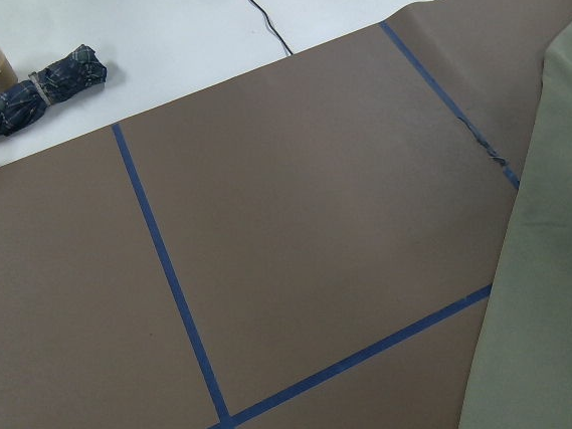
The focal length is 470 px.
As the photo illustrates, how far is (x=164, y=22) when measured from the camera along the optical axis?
85.5cm

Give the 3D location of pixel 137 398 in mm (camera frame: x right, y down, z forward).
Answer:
(-143, 177, 450)

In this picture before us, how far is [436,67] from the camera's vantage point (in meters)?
0.630

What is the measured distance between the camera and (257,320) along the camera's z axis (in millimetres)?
480

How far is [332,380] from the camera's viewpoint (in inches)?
17.65

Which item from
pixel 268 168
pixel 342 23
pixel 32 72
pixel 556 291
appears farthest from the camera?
pixel 342 23

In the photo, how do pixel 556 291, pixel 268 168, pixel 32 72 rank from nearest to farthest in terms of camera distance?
pixel 556 291 → pixel 268 168 → pixel 32 72

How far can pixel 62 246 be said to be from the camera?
0.534 meters

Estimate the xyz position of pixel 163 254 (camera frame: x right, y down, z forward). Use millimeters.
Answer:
(-136, 45, 522)

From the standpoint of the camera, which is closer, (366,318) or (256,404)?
(256,404)

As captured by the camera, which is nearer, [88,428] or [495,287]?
[88,428]

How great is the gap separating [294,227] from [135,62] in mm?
475

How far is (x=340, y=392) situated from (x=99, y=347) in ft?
0.808

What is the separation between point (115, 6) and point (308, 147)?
0.550m

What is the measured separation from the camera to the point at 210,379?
1.492 ft

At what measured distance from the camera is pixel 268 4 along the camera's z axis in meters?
0.865

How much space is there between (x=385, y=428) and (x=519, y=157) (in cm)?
35.1

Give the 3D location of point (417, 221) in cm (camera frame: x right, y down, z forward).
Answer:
(14.8, 0.8, 52.4)

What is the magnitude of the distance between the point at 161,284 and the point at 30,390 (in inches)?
6.24

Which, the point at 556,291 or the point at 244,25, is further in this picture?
the point at 244,25

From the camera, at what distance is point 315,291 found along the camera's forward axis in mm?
491

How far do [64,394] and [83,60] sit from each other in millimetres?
532

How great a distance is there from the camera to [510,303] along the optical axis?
1.554 ft
